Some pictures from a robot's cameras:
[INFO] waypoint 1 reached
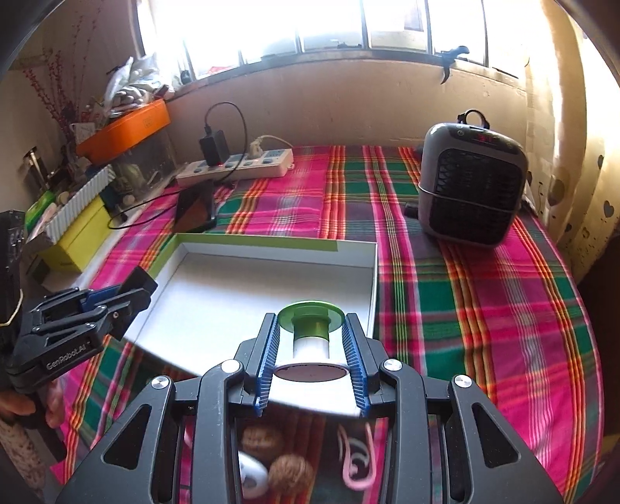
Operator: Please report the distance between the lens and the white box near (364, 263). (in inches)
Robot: 9.1 inches
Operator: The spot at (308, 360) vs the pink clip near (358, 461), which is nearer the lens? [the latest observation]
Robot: the spot at (308, 360)
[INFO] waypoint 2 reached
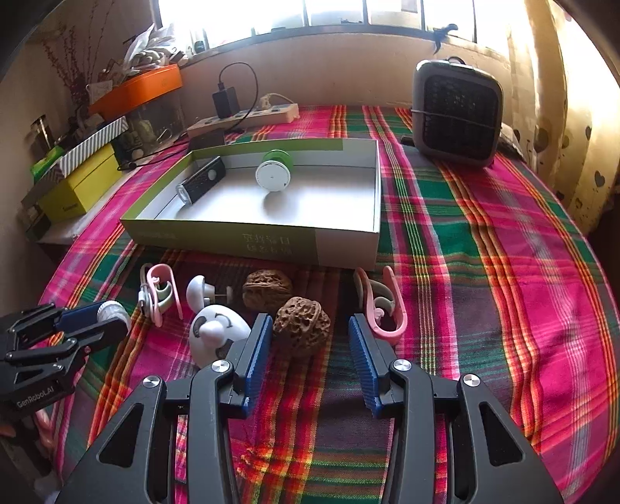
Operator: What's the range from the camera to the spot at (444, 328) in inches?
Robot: 4.8 inches
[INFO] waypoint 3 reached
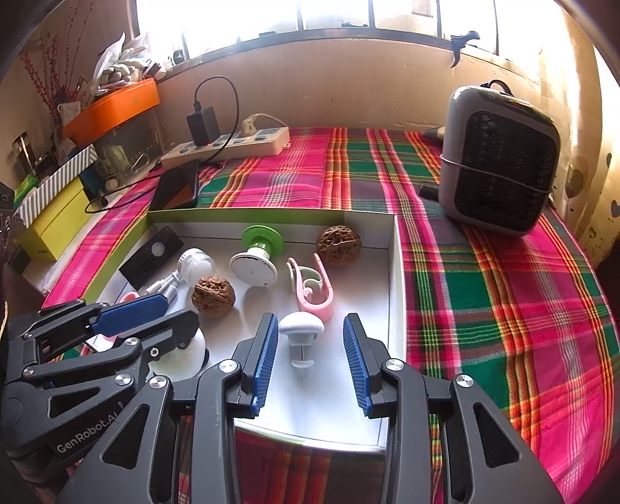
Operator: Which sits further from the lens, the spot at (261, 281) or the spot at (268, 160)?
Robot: the spot at (268, 160)
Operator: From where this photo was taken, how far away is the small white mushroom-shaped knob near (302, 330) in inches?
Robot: 4.7 inches
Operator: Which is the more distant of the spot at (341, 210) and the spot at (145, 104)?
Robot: the spot at (145, 104)
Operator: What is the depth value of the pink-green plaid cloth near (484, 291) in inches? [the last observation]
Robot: 5.8 inches
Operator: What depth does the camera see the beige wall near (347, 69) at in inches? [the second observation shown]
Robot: 16.9 inches
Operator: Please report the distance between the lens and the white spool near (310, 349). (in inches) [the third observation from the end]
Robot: 3.8 inches
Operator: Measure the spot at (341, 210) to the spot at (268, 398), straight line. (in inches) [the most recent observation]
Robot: 5.2 inches
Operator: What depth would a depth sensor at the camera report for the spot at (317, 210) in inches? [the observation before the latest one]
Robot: 8.1 inches
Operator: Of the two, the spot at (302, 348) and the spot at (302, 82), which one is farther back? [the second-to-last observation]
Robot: the spot at (302, 82)
